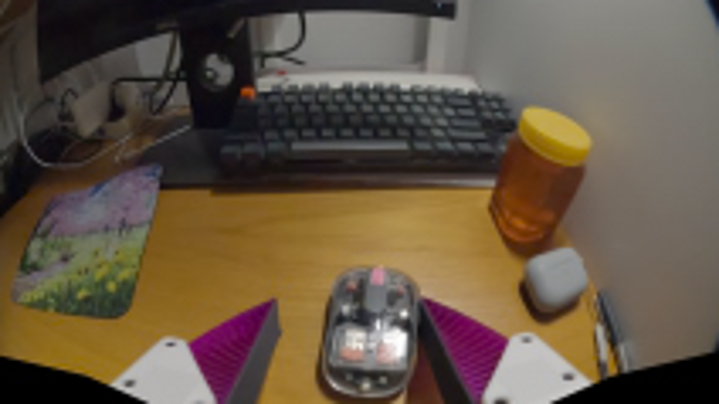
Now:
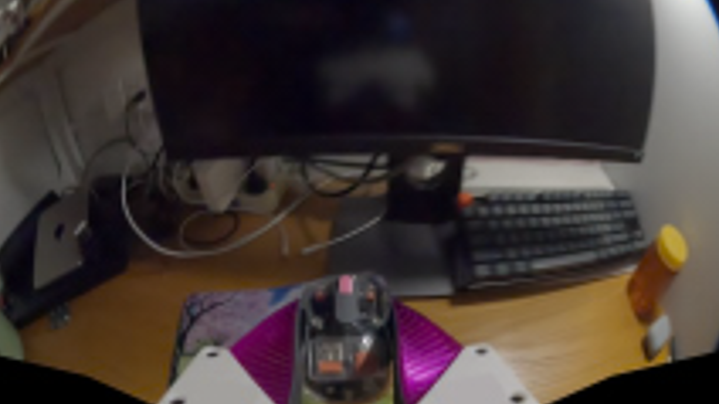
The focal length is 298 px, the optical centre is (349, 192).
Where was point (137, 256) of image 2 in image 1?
[36, 181]
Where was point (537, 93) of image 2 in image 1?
out of view
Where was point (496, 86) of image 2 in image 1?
out of view
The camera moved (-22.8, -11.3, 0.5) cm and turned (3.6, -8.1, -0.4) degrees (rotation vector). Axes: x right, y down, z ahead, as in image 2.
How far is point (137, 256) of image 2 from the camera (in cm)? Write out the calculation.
In image 1: (36, 181)
Lens distortion: too large to triangulate
Estimated depth: about 40.3 cm
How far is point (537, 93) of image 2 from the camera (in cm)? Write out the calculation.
In image 1: out of view, so can't triangulate
Estimated depth: about 21.0 cm
